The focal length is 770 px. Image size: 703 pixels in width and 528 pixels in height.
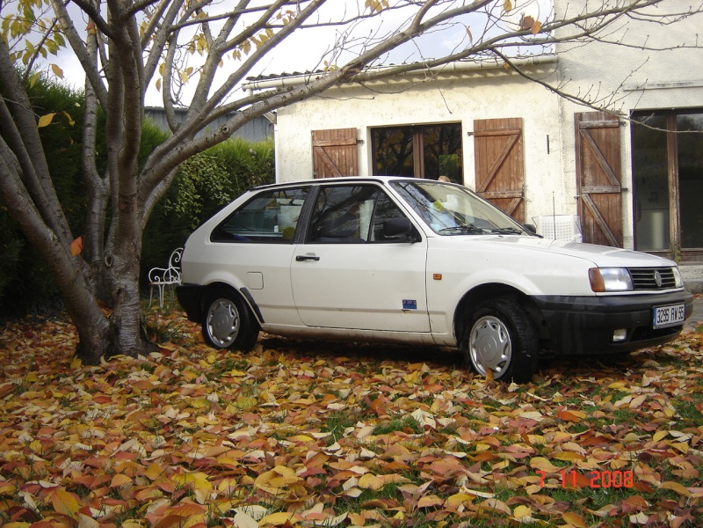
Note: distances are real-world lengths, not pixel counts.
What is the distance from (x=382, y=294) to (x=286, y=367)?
1.04m

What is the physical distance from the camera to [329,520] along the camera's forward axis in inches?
117

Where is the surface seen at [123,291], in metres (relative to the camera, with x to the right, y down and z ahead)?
(-1.97, 0.24, 6.62)

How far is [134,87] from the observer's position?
564cm

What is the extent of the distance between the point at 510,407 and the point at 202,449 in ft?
6.19

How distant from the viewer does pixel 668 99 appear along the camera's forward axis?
12609 mm

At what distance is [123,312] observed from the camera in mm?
6629

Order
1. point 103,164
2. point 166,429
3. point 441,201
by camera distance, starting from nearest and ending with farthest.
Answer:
point 166,429 → point 441,201 → point 103,164

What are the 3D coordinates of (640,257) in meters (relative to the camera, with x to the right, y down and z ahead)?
(2.08, -0.05, 5.54)

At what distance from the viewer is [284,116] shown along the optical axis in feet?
45.9

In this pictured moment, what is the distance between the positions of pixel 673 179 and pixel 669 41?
2271 millimetres

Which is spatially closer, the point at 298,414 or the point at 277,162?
the point at 298,414

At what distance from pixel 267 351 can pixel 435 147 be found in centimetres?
767

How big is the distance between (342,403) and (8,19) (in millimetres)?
5096

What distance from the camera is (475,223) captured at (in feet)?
20.4

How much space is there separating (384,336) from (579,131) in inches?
318

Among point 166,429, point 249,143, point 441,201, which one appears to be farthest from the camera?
point 249,143

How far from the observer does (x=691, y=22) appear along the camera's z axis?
41.5 feet

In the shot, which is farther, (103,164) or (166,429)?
(103,164)

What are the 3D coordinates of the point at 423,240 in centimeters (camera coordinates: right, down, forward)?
(54, -18, 584)

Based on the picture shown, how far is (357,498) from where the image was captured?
324cm

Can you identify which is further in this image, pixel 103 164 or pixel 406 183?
pixel 103 164

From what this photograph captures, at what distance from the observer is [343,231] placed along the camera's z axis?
6.39m
